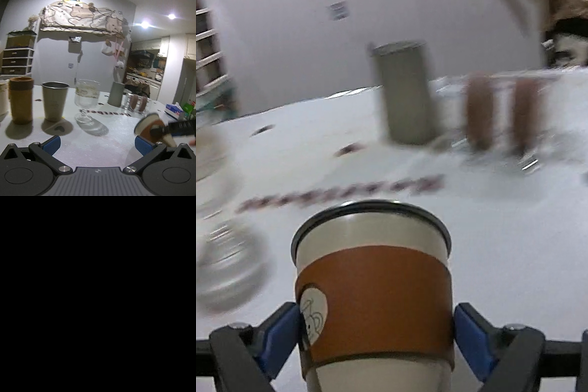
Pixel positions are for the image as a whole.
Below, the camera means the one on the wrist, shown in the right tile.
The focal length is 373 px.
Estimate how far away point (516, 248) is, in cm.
26.1
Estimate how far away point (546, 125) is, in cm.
40.5
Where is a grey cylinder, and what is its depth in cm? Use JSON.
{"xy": [405, 93], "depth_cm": 40.6}
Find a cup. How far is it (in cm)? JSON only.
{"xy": [375, 301], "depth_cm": 11.7}
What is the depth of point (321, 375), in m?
0.112
